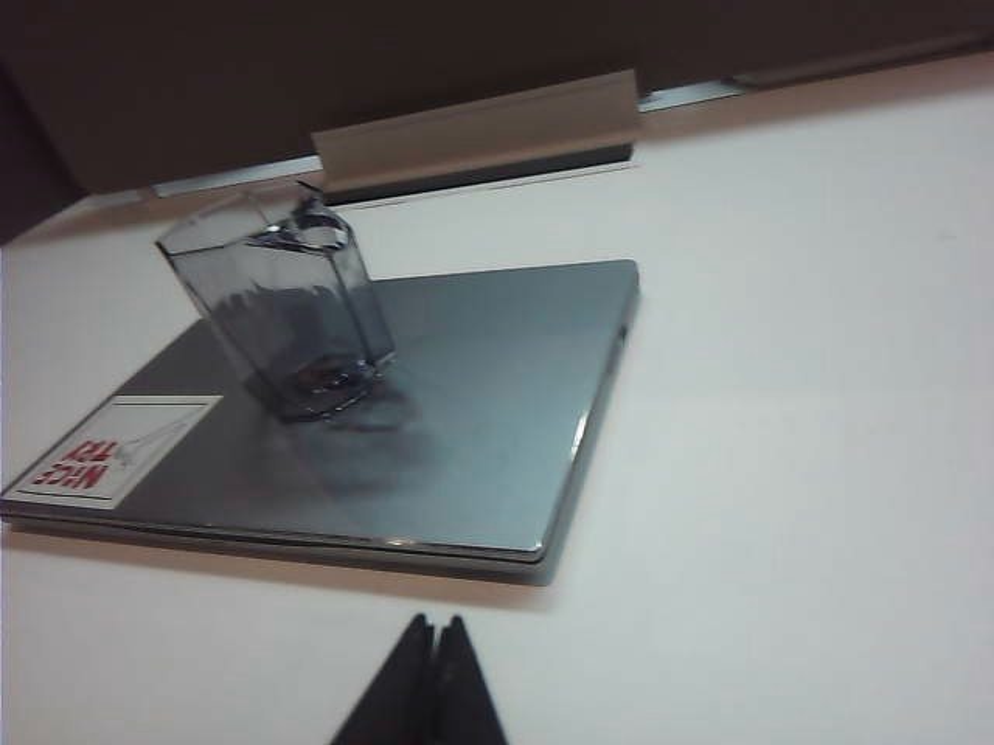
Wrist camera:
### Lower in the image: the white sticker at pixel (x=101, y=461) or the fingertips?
The fingertips

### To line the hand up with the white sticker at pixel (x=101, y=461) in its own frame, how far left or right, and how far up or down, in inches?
Left 8.6 in / down 6.6 in

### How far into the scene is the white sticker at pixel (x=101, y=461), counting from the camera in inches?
About 15.5 in

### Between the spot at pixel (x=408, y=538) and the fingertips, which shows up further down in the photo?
The fingertips

